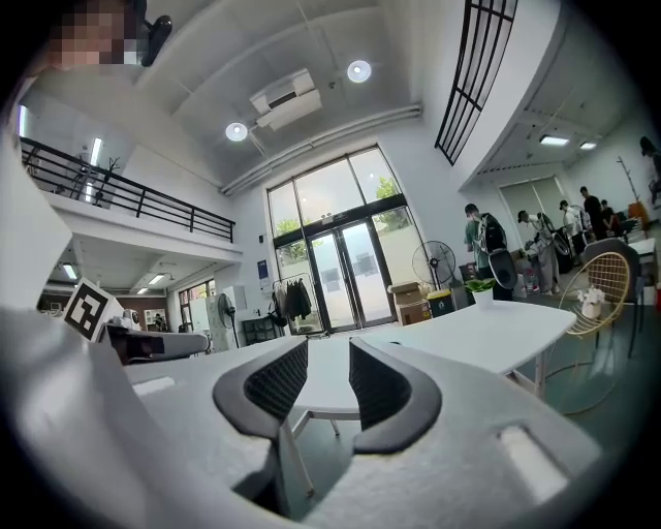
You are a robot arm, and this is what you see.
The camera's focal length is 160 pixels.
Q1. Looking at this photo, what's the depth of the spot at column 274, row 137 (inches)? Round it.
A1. 143 in

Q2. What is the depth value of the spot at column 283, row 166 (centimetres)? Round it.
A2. 391 cm

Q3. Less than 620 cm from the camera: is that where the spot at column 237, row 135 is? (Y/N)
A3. Y

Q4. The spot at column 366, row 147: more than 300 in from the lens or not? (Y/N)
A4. N

